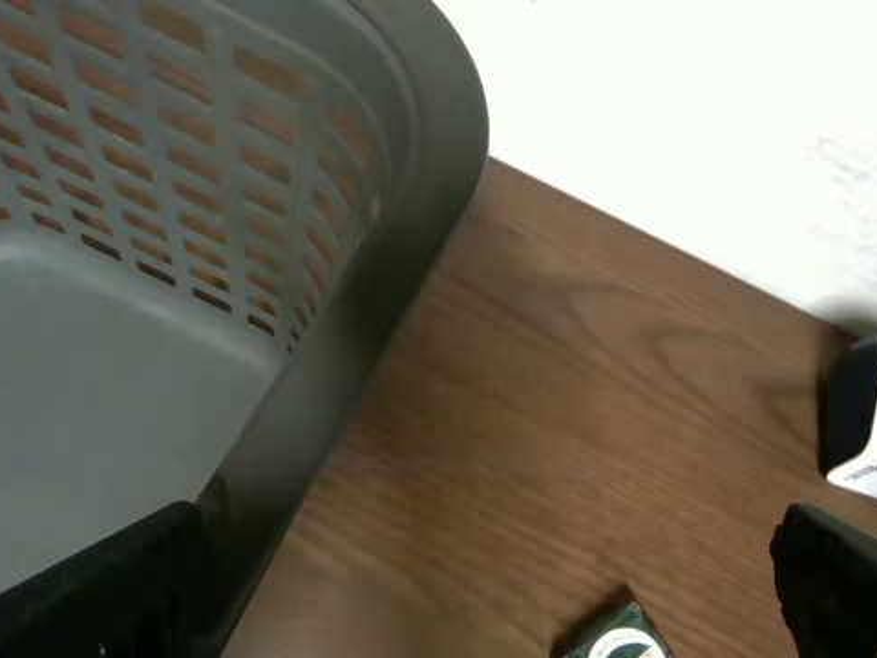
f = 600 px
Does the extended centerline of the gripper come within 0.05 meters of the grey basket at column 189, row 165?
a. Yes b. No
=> b
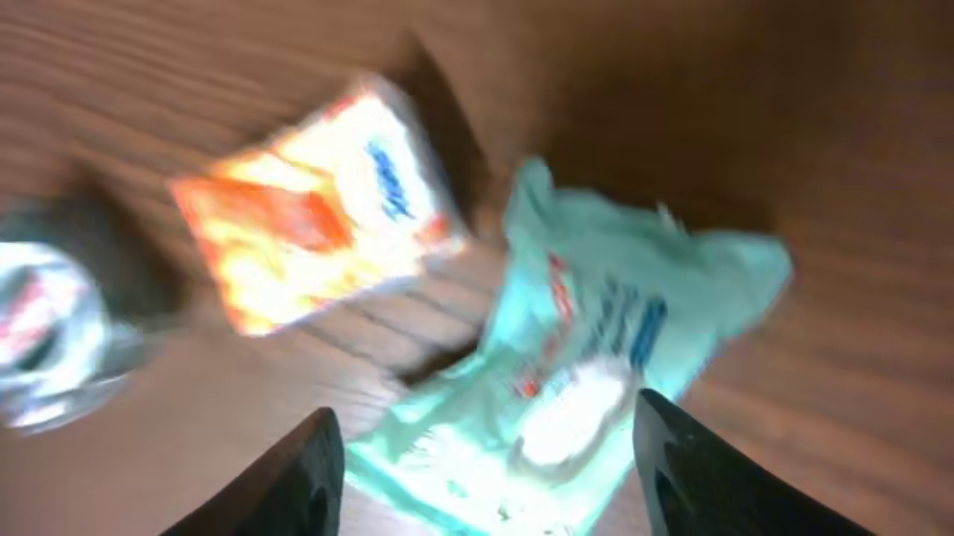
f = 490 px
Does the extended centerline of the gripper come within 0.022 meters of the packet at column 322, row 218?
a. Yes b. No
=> b
